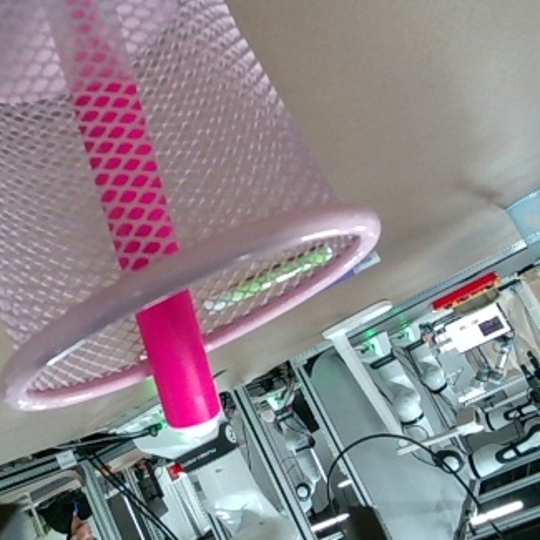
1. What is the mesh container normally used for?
Holding pens and pencils
2. how far left-right is the pink cup located at (240, 163) relative to the hand
(Unit: inches)
right by 0.5
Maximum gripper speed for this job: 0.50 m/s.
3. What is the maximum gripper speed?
0.50 m/s
4. The pink marker located at (125, 195) sideways from the fingers: how far? (Unit: inches)
left by 0.3
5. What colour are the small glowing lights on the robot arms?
Green
6. How far into the scene is the pink marker located at (125, 195), counting from the camera? (Unit: inches)
4.5
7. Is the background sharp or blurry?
Blurry
